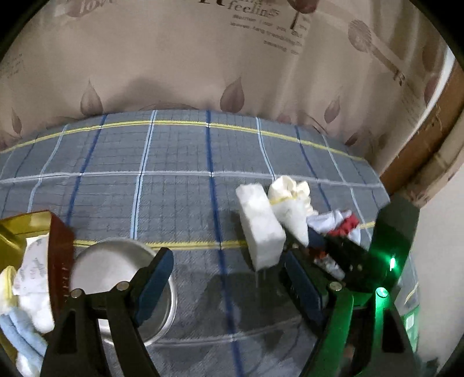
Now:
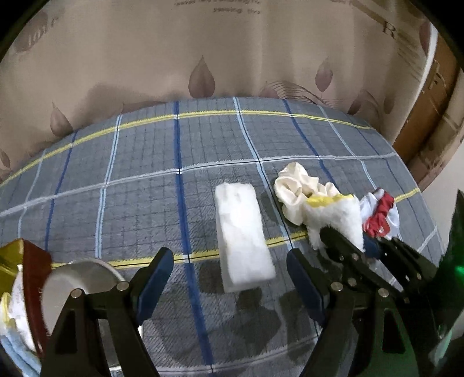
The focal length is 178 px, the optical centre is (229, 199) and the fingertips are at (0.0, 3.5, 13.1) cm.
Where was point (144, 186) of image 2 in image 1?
[180, 182]
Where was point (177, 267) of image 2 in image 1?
[211, 252]
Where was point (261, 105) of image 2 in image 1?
[278, 129]
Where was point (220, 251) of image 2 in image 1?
[246, 241]
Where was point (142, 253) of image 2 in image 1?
[181, 237]
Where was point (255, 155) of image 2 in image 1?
[271, 171]
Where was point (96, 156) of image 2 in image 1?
[129, 144]
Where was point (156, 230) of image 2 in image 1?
[192, 220]
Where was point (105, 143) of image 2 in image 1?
[138, 134]
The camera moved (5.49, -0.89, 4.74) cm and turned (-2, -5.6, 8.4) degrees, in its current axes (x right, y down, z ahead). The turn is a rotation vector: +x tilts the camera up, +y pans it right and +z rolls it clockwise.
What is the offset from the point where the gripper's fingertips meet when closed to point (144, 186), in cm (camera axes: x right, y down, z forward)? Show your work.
Same point in image 1: (180, 182)
Lens distortion: too large to triangulate
Depth ≈ 19.5 cm
Right of the camera ≈ -10.1 cm
Down from the camera ≈ -1.5 cm
Offset = (right, down, depth) - fingertips = (-10.1, -1.5, 19.5) - (0.0, 3.5, 13.1) = (-10.1, -5.0, 6.4) cm
Between the fingers? no
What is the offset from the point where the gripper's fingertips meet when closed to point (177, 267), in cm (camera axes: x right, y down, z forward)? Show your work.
Same point in image 1: (211, 252)
Lens distortion: small
Corrected for the turn = (211, 252) rotated by (2, 5.6, -8.4) degrees = (236, 246)
Disparity in x = 236 - 177 = 59 px
Pixels from centre = 236 - 229 = 7 px
Depth = (focal length × move right - pixels from centre × move ahead) / disparity = (178 × 5.49 - 7 × 4.74) / 59 = (977.22 - 33.18) / 59 = 944.04 / 59 = 16.0 cm
Right of the camera ≈ -5.0 cm
Down from the camera ≈ 6.7 cm
Offset = (right, down, depth) - fingertips = (-5.0, 6.7, 16.0) - (0.0, 3.5, 13.1) = (-5.0, 3.2, 2.9) cm
Between the fingers? no
